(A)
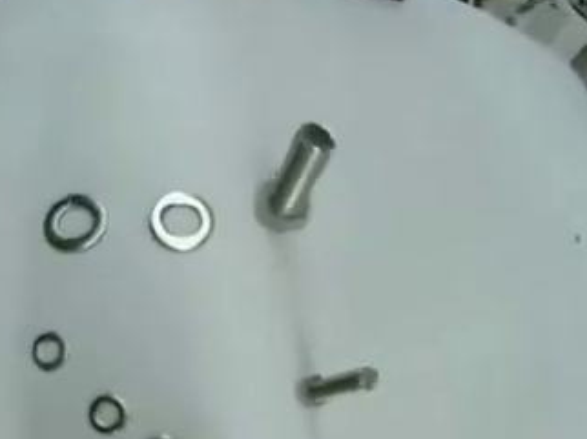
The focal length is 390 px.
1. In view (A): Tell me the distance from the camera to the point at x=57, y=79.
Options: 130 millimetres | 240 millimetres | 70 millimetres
240 millimetres
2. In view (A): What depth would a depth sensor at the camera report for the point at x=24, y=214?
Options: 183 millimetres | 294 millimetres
183 millimetres
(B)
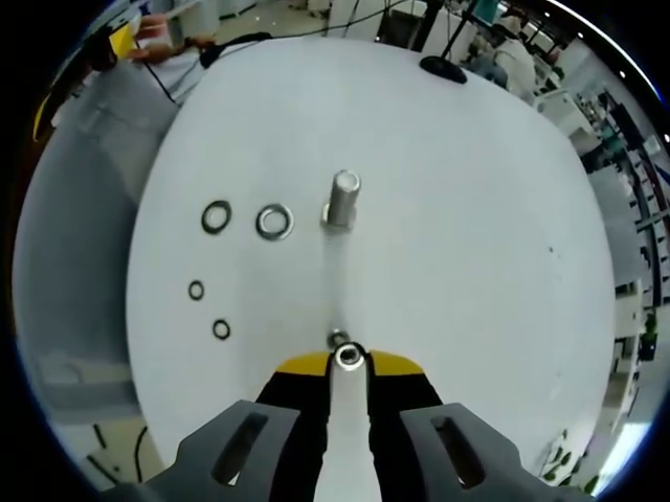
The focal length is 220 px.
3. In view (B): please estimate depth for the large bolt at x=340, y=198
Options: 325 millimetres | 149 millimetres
149 millimetres
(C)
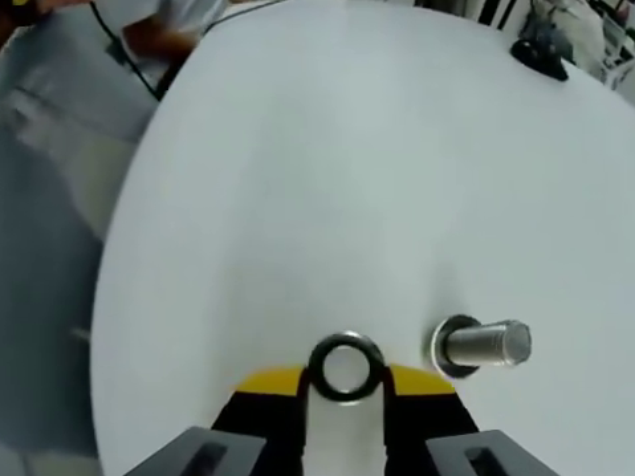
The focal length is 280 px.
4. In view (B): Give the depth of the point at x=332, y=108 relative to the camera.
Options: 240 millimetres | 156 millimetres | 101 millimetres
240 millimetres
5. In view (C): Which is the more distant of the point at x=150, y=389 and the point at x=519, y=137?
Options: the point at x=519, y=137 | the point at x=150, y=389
the point at x=519, y=137
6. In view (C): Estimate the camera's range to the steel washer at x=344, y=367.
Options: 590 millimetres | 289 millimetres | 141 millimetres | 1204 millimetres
141 millimetres
